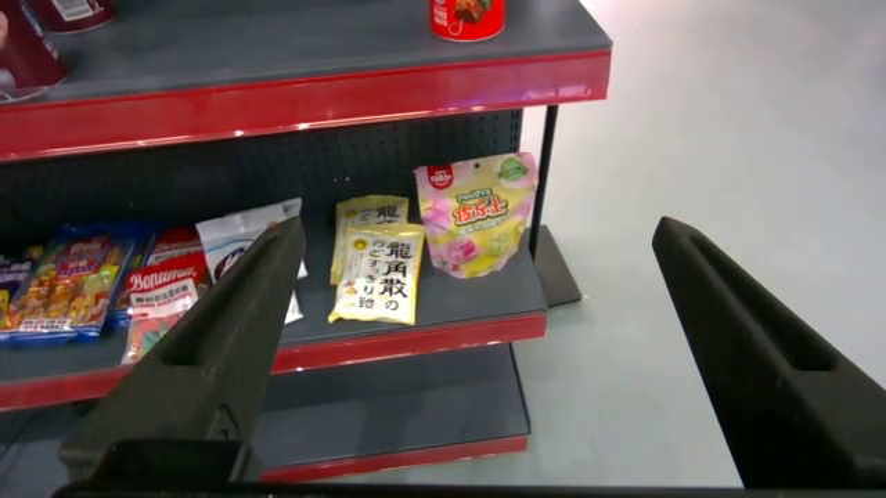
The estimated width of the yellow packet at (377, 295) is 0.119 meters.
